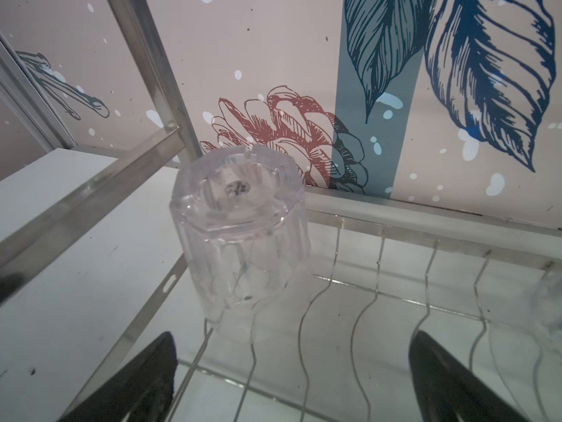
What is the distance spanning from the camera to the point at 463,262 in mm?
232

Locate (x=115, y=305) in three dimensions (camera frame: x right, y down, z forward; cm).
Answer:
(-15.9, 8.5, 24.1)

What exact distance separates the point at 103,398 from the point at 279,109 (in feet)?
1.005

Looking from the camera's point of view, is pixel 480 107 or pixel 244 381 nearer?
pixel 244 381

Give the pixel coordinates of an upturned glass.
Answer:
[239,234]

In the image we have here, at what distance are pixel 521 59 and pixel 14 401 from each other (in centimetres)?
49.9

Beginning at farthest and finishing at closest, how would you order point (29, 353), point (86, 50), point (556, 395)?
point (86, 50) > point (29, 353) > point (556, 395)

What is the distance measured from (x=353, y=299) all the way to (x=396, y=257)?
67 mm

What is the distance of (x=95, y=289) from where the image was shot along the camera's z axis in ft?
0.836

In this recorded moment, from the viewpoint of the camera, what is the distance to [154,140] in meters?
0.137

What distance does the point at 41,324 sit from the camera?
23.6 centimetres

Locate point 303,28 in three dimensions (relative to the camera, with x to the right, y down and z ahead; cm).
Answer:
(2.5, -18.3, 25.0)

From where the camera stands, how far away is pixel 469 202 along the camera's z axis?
290 mm

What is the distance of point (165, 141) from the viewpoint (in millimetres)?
139

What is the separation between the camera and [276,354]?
0.640ft

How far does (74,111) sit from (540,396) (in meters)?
0.698

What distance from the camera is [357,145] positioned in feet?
0.999

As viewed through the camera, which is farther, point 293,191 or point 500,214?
point 500,214
